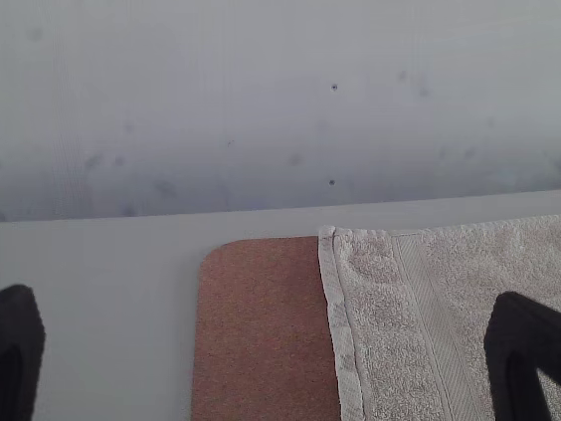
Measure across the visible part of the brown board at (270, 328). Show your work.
Physical span ~ 9.3 cm
Edge pixels: (196, 328), (328, 328)
Span in pixels = 328 - 196 = 132 px
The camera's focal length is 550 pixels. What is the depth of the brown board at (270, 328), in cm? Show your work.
Distance from the camera = focal length * physical span / span in pixels = 550 * 9.3 / 132 = 38.8 cm
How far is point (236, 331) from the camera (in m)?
0.371
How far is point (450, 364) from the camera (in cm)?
33.4
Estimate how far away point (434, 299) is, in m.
0.388
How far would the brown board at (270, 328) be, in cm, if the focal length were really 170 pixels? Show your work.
Distance from the camera = focal length * physical span / span in pixels = 170 * 9.3 / 132 = 12.0 cm
